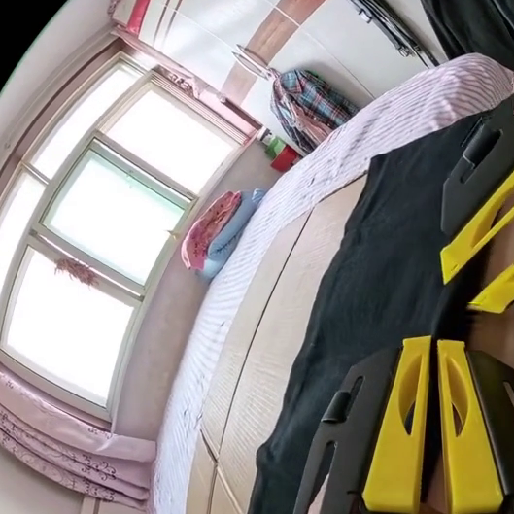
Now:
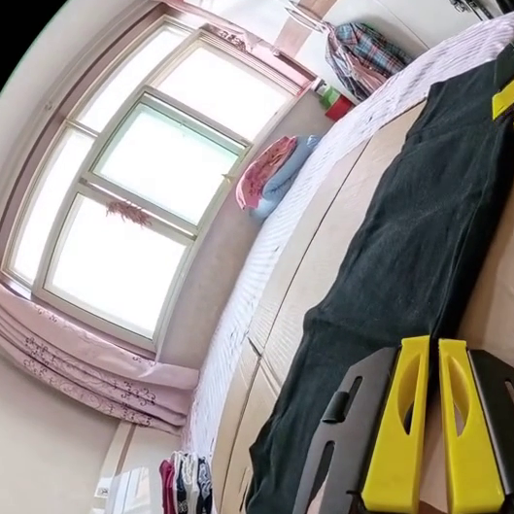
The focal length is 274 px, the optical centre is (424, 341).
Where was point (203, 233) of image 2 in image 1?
[150, 294]
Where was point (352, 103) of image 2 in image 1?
[298, 154]
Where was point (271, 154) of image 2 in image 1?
[216, 210]
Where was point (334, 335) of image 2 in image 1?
[289, 498]
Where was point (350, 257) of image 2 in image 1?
[292, 395]
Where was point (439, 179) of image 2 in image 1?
[380, 326]
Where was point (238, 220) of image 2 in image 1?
[185, 280]
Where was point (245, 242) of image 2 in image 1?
[193, 303]
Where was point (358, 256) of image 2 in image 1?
[300, 399]
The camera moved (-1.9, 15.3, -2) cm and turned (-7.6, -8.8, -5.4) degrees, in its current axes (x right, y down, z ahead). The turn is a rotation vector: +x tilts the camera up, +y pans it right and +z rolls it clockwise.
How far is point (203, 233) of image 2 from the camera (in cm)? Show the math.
Match in image 1: (150, 294)
Lens distortion: too large to triangulate
Depth by eye: about 208.1 cm
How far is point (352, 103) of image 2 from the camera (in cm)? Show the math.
Match in image 1: (298, 154)
Lens distortion: too large to triangulate
Depth by eye: about 228.3 cm
